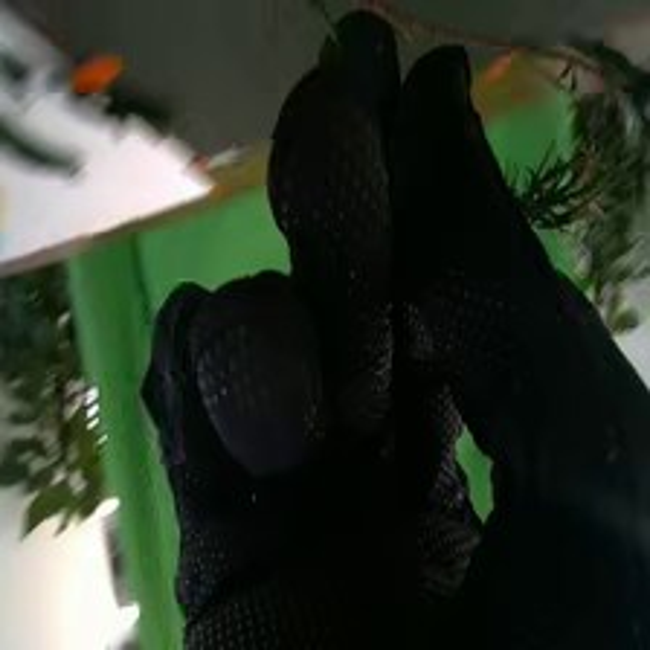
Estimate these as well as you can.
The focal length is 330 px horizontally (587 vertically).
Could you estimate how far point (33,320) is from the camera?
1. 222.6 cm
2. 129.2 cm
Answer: 1. 222.6 cm
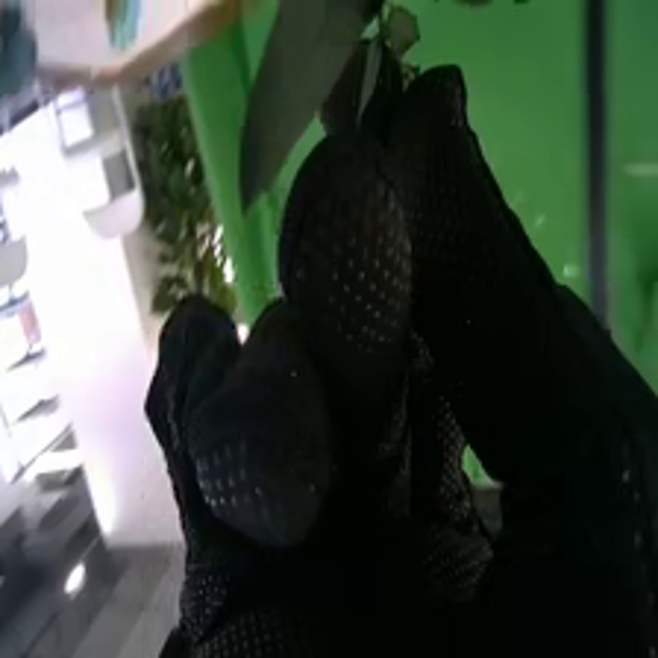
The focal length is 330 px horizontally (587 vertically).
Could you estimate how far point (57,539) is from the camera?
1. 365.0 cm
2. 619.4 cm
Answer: 1. 365.0 cm
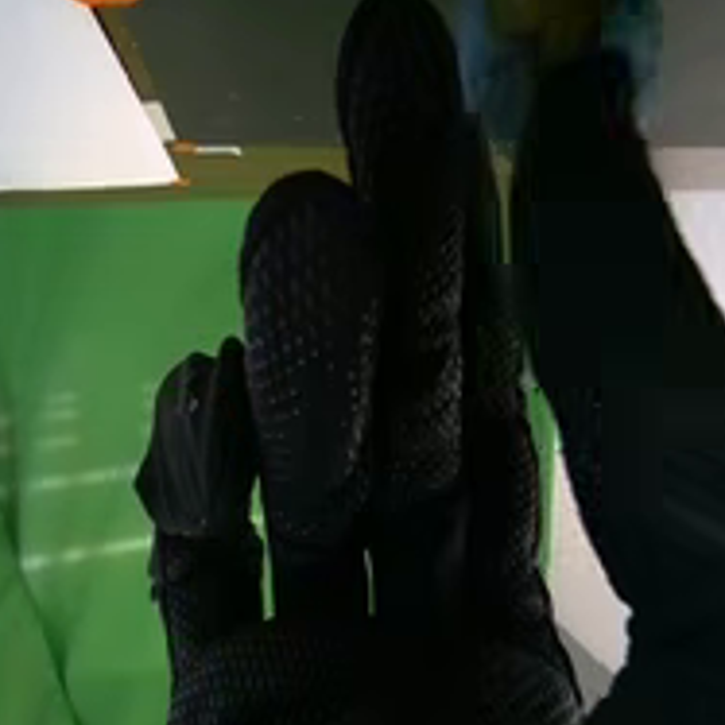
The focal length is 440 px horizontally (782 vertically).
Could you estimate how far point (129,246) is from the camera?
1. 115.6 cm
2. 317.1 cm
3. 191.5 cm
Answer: 1. 115.6 cm
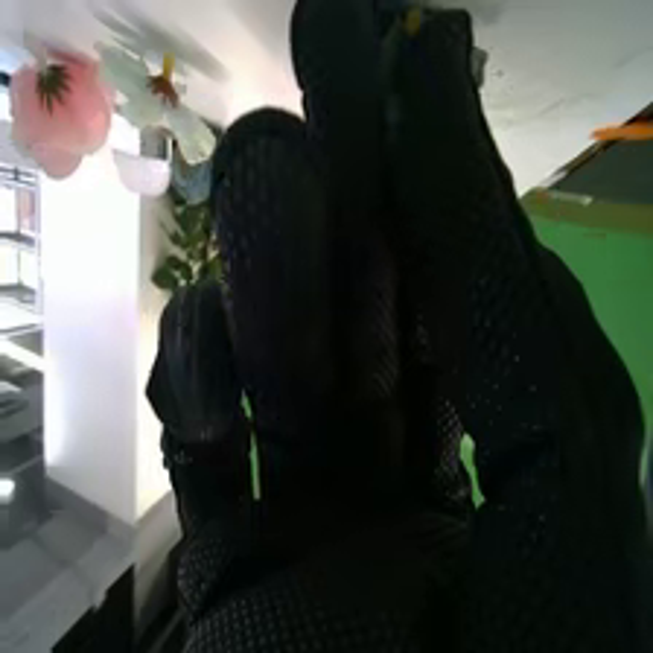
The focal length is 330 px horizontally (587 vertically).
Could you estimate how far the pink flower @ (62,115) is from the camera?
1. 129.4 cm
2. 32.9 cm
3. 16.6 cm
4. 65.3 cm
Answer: 3. 16.6 cm
